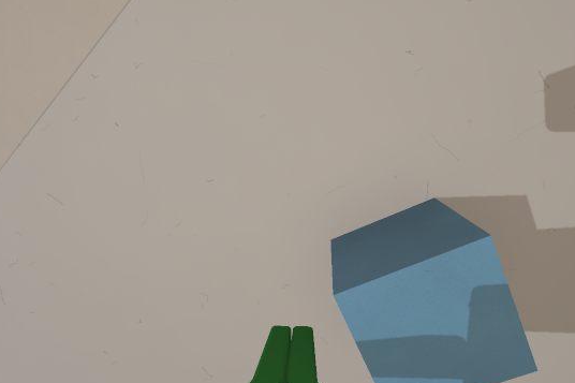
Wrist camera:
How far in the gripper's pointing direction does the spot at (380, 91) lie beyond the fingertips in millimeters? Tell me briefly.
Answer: That'd be 33 millimetres.
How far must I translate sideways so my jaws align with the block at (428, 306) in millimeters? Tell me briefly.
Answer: Something like 48 millimetres right.
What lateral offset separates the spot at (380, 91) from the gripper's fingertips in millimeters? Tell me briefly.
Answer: About 38 millimetres right.
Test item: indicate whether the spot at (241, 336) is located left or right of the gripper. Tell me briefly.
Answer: Easy: left.
